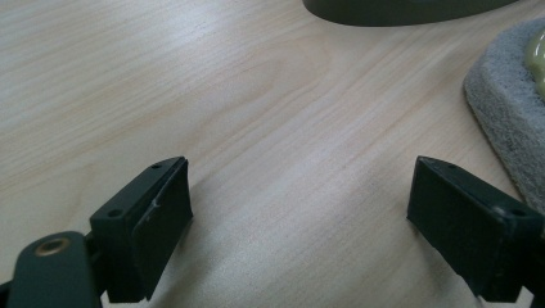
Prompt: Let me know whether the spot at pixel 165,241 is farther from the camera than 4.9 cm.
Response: yes

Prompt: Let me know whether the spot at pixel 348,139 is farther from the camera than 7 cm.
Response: yes

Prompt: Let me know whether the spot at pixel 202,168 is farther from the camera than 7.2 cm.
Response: yes

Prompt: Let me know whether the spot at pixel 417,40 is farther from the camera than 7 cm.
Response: yes

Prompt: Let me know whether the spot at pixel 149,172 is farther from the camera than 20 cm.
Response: no

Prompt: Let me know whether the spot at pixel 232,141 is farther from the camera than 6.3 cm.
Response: yes

